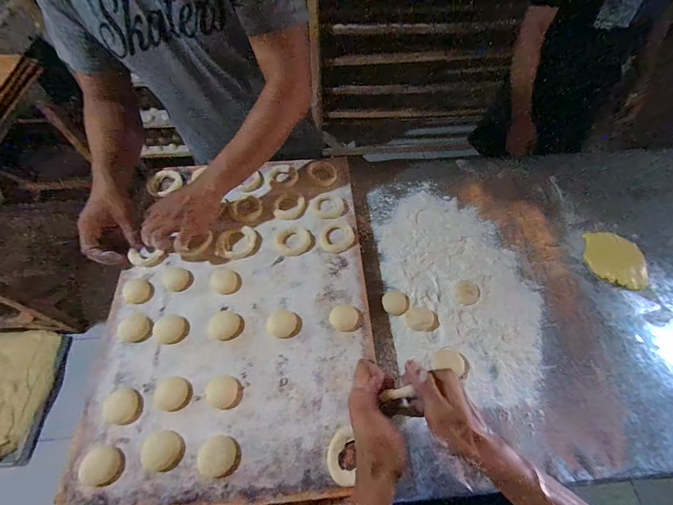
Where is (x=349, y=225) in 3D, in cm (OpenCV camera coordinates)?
(2.5, -5.1, 61.0)

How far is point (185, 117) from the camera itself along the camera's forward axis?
65.3cm

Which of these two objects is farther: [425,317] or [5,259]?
[5,259]

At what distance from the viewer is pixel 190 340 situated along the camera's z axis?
507 mm

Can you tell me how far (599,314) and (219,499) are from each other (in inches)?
26.08

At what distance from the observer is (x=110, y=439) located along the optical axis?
1.423 feet

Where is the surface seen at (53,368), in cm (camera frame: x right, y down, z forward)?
(-119.7, 49.0, 135.2)

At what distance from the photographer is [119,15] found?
536 mm

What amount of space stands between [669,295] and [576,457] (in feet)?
1.20

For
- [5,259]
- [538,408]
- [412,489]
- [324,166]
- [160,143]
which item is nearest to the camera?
[412,489]

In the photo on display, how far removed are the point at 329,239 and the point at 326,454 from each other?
340mm

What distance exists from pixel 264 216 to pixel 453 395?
448 millimetres

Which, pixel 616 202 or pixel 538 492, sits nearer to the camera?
pixel 538 492

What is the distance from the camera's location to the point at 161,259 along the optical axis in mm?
586

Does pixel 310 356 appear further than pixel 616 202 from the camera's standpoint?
No

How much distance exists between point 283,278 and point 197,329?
16.0cm

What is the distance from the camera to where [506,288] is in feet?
1.93

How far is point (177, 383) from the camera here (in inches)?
18.52

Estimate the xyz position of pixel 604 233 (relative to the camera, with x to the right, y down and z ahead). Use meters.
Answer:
(0.535, -0.037, 0.638)

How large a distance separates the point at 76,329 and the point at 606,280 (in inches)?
72.82

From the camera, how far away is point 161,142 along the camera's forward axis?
766mm

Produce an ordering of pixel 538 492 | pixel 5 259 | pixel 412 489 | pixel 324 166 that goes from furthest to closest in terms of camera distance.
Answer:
pixel 5 259 > pixel 324 166 > pixel 412 489 > pixel 538 492

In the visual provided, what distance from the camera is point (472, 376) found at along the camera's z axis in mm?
517
